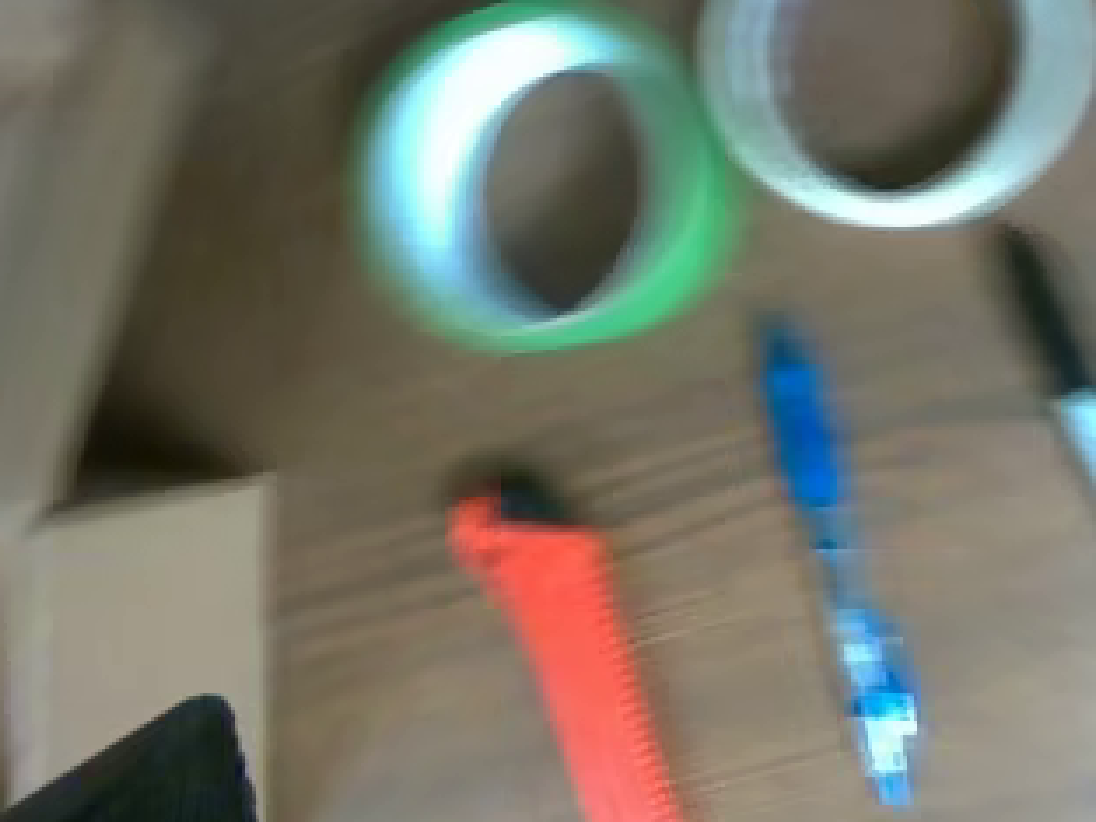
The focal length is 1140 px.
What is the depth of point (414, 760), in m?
0.355
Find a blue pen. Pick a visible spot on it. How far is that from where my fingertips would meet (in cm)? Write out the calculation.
Where the fingertips would meet: at (712, 756), depth: about 9.5 cm
Blue pen: at (870, 641), depth: about 32.5 cm
Ahead = object depth - fingertip depth = 32.5 - 9.5 = 23.0 cm
Right of the fingertips: about 4.5 cm
Down from the fingertips: about 5.2 cm
Straight-line distance = sqrt(ahead^2 + right^2 + down^2) = sqrt(23.0^2 + 4.5^2 + 5.2^2) = 24.0 cm
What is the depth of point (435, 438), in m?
0.352
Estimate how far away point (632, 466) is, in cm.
34.0
